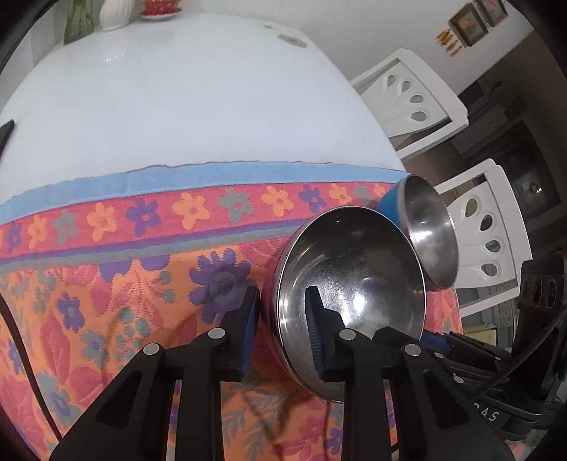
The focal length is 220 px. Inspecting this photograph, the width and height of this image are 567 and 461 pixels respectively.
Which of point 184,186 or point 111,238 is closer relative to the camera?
point 111,238

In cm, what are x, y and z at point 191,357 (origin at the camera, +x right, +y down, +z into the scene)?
(-3.1, 4.1, 6.2)

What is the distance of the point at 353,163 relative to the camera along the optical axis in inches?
10.51

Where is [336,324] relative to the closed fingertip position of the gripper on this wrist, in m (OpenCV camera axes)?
(0.024, 0.003, -0.044)

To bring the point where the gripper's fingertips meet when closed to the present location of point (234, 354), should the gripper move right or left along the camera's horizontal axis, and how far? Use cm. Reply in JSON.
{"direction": "left", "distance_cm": 1.7}

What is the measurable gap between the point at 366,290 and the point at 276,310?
0.337ft

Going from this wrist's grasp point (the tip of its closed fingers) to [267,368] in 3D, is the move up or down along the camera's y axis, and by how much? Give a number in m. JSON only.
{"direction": "down", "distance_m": 0.062}

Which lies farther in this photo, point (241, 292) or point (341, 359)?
point (241, 292)

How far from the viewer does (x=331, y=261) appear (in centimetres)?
16.2

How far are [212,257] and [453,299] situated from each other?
34.8 cm

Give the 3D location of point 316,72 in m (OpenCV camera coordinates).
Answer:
(0.072, -0.337, 0.351)

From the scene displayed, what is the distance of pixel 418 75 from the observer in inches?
16.87

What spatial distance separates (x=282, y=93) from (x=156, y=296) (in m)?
0.303

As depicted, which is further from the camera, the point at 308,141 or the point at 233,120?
the point at 308,141

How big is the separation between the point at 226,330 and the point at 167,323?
71 millimetres

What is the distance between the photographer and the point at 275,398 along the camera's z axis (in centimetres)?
13.2

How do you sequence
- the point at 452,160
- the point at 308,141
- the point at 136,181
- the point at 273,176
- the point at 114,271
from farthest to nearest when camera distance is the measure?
the point at 452,160, the point at 308,141, the point at 273,176, the point at 136,181, the point at 114,271

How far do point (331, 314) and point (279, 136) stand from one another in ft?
0.670

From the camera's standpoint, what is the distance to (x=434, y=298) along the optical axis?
0.236 metres

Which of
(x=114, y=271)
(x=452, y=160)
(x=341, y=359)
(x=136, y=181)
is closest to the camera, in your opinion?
(x=341, y=359)

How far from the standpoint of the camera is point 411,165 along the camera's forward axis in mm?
2025

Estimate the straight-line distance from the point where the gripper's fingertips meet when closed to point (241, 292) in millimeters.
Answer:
36

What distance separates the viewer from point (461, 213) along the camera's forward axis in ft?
1.419

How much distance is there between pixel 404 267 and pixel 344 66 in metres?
0.872

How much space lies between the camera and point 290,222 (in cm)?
18.8

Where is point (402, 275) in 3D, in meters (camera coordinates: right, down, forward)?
(0.093, 0.029, 0.146)

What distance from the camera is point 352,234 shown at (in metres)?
0.157
